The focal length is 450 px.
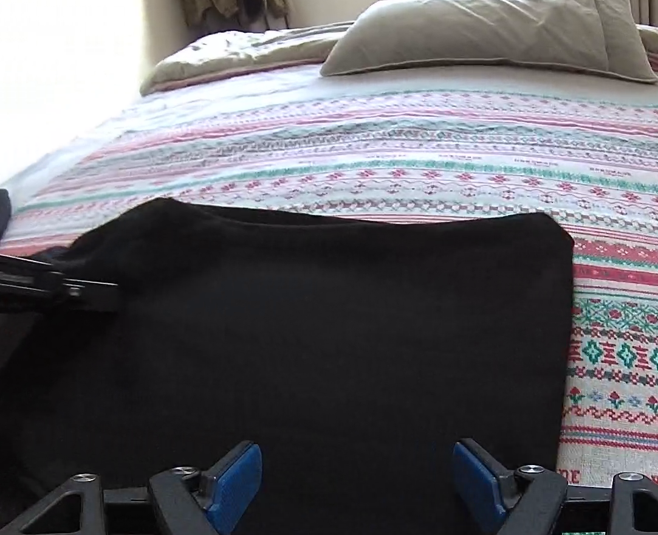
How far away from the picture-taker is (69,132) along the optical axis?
1.61m

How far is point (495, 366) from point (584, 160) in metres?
0.29

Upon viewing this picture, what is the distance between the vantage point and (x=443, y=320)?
0.613 feet

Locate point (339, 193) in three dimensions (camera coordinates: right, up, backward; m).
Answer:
(0.008, 0.060, -0.363)

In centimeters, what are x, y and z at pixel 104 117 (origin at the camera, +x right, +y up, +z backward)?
(-99.3, 69.7, -176.8)

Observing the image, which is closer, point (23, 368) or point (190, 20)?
point (23, 368)

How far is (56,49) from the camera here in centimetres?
146.0

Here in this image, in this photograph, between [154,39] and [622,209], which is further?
[154,39]

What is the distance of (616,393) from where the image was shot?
0.513ft

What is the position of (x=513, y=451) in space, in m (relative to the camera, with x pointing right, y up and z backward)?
(0.064, -0.062, -0.137)

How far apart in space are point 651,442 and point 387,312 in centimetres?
12.6

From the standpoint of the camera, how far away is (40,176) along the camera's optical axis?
0.76 metres

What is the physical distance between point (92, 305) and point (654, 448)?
0.941ft

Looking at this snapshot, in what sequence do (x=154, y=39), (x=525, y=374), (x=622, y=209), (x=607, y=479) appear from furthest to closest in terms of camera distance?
(x=154, y=39), (x=622, y=209), (x=525, y=374), (x=607, y=479)

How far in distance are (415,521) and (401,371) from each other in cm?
6.0

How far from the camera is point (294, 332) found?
0.650 ft

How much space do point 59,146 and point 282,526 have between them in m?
1.13

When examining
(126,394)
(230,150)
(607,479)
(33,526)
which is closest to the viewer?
(33,526)

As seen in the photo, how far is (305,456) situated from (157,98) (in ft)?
4.07

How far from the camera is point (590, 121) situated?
44.5 centimetres

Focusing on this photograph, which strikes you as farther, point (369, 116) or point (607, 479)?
point (369, 116)

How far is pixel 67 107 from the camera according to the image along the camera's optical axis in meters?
1.58

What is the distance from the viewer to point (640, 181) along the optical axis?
0.31 m
